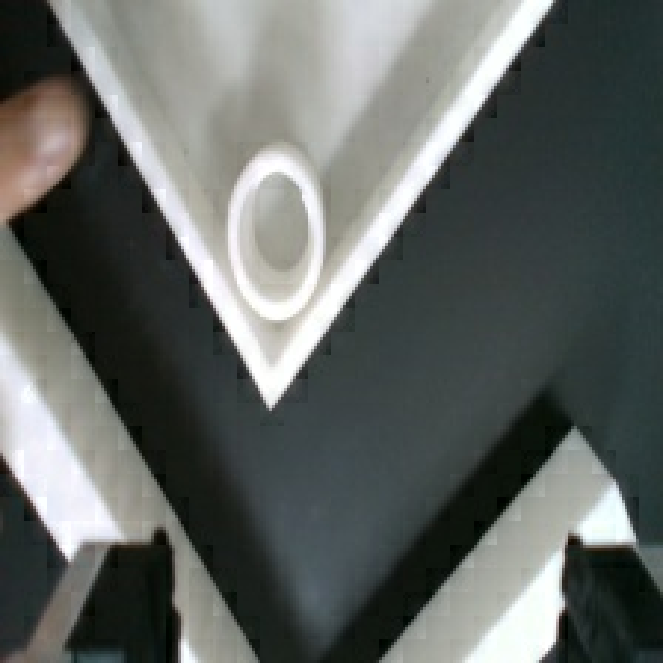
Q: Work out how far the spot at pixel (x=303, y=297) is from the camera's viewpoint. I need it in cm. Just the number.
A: 15.7
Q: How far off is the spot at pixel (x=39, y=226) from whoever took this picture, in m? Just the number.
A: 0.178
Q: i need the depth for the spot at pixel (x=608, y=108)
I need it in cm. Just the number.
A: 18.2
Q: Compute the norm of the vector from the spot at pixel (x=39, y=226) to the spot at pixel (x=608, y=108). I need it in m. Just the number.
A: 0.220
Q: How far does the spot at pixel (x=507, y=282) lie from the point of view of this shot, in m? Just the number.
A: 0.191
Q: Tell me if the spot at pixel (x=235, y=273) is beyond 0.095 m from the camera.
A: Yep
